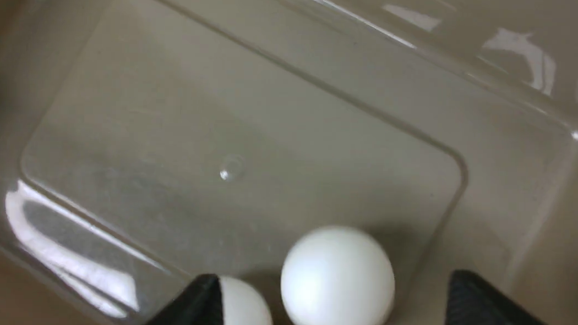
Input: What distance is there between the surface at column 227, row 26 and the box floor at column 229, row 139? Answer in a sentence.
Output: Taking depth into account, the surface at column 227, row 26 and the box floor at column 229, row 139 are 51 mm apart.
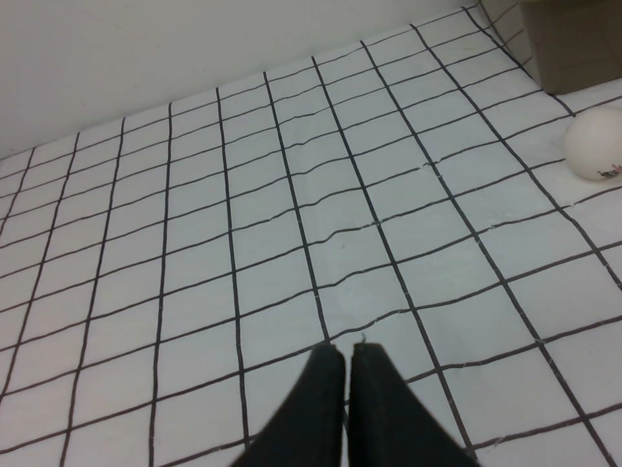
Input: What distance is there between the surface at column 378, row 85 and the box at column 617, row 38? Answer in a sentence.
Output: Taking depth into account, the surface at column 378, row 85 and the box at column 617, row 38 are 187 mm apart.
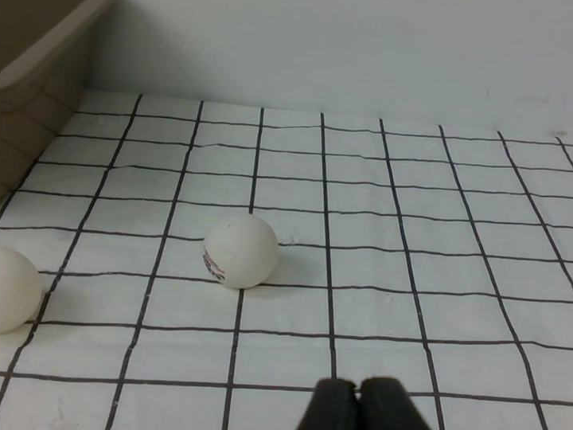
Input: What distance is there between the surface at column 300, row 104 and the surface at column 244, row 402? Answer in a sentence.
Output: Taking depth into account, the surface at column 300, row 104 and the surface at column 244, row 402 are 320 mm apart.
